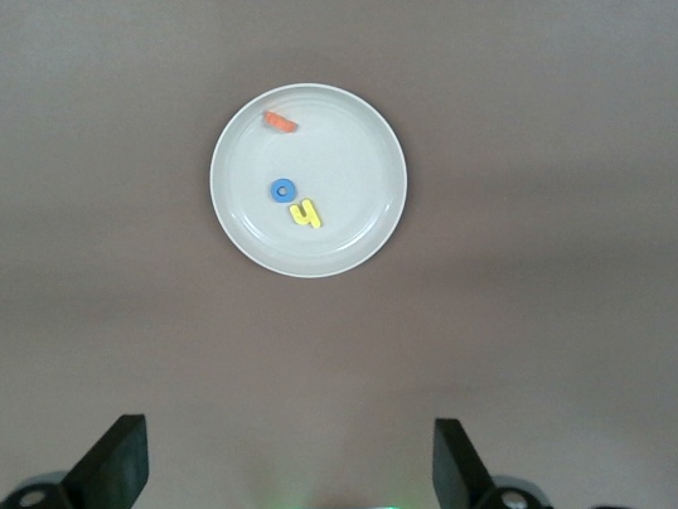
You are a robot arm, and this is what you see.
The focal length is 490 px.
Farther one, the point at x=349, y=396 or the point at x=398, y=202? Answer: point at x=349, y=396
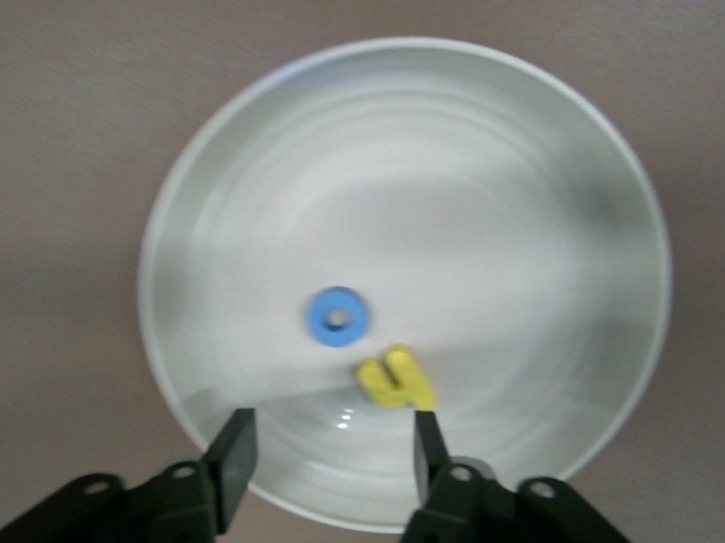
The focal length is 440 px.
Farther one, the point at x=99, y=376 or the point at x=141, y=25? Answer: point at x=99, y=376
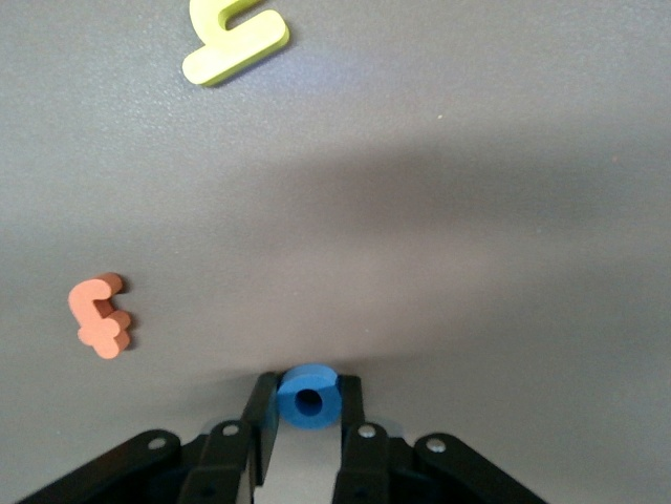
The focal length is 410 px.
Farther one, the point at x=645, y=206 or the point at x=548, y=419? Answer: point at x=548, y=419
